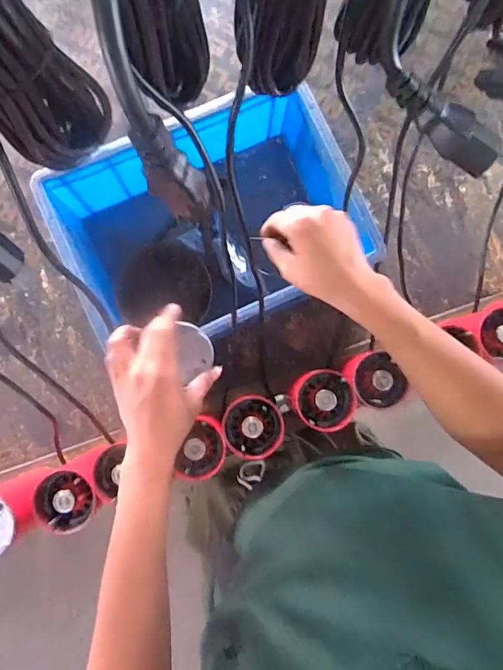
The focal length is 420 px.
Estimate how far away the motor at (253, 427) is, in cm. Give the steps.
Opposite edges: (253, 395), (253, 460)
Physical span ≈ 8.6 cm
Apparent span = 460 − 395 = 65 px
Depth = focal length × physical span / apparent span = 420 × 8.6 / 65 = 55.6 cm
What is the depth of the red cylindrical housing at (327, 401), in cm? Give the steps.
Opposite edges: (290, 401), (356, 401)
Physical span ≈ 8.6 cm
Apparent span = 356 − 290 = 66 px
Depth = focal length × physical span / apparent span = 420 × 8.6 / 66 = 54.7 cm
